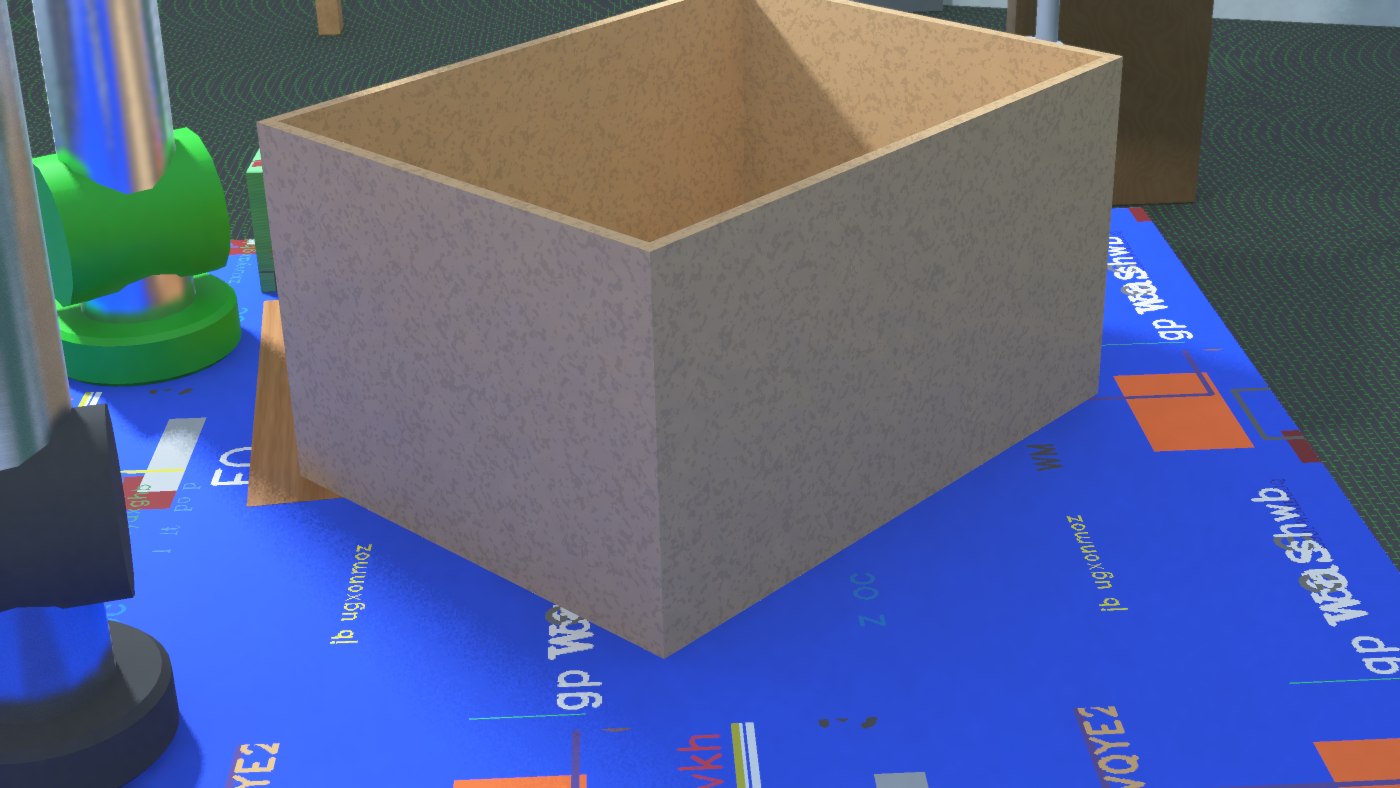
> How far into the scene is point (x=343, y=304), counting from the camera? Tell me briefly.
Maybe 108.0 centimetres.
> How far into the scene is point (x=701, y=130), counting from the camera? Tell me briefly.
Maybe 134.2 centimetres.
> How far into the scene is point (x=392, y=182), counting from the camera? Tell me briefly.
Maybe 101.1 centimetres.
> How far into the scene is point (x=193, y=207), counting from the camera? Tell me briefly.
Maybe 127.9 centimetres.
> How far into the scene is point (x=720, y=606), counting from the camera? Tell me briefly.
Maybe 101.2 centimetres.
